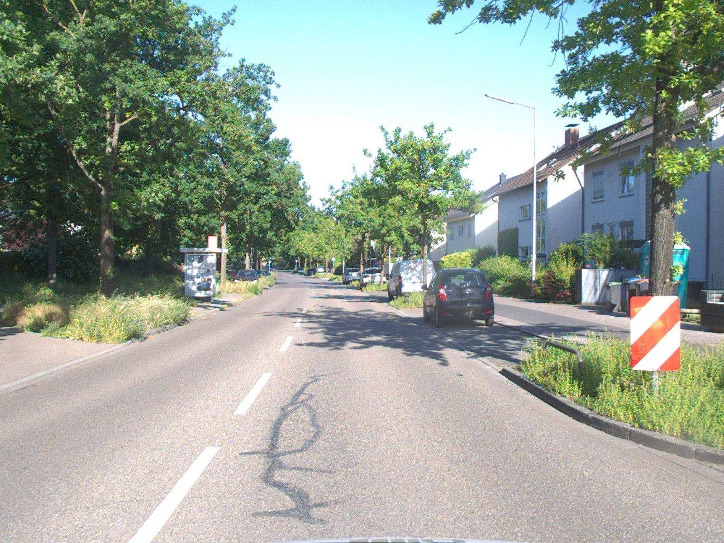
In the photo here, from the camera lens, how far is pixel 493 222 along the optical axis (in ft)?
223

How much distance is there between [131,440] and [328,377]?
411 centimetres

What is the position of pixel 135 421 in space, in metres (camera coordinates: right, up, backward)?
(-2.32, -1.46, -7.52)

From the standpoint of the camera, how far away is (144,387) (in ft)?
32.0

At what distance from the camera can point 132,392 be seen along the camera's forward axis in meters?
9.30

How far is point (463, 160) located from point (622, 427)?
924 inches

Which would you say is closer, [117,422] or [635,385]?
[117,422]

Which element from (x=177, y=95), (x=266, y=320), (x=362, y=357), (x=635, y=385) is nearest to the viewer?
(x=635, y=385)

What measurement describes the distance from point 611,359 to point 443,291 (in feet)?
34.9

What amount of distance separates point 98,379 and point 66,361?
2.23 m

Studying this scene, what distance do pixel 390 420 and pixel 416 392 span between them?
1802 millimetres

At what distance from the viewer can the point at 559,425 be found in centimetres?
732

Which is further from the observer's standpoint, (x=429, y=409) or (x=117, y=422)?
(x=429, y=409)

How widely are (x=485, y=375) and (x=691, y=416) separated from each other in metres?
4.07

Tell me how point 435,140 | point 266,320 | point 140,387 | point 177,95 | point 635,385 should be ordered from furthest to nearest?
point 435,140
point 266,320
point 177,95
point 140,387
point 635,385

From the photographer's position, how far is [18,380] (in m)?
10.4

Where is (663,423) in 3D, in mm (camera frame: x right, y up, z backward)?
(2812, -1352, -6796)

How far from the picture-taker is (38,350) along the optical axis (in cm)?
1388

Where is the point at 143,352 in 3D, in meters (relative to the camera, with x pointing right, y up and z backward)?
(-4.21, -1.49, -14.13)

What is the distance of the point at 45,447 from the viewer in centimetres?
648

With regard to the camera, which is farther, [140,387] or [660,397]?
[140,387]

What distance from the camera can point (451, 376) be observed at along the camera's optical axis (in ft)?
34.9

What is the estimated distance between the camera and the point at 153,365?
12.1 m
